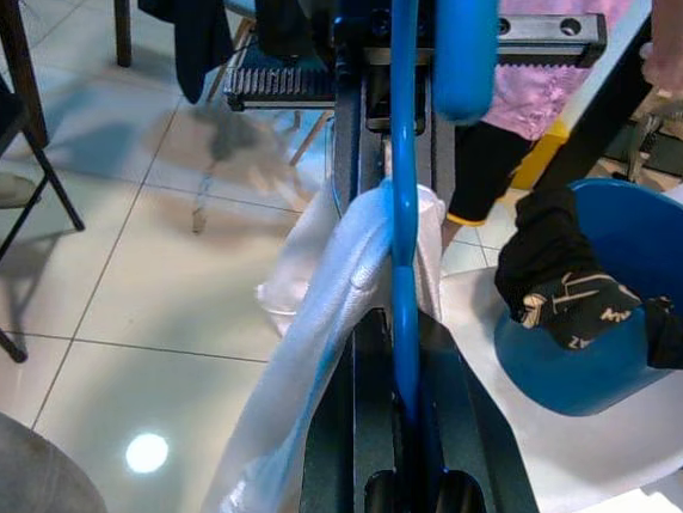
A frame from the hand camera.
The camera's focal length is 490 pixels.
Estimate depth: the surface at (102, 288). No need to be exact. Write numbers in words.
One hundred thirteen centimetres.
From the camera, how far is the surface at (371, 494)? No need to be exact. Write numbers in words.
Six centimetres.
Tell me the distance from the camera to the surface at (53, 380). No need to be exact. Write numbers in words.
Ninety-seven centimetres.
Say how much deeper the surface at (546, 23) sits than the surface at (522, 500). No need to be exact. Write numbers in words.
Eight centimetres.
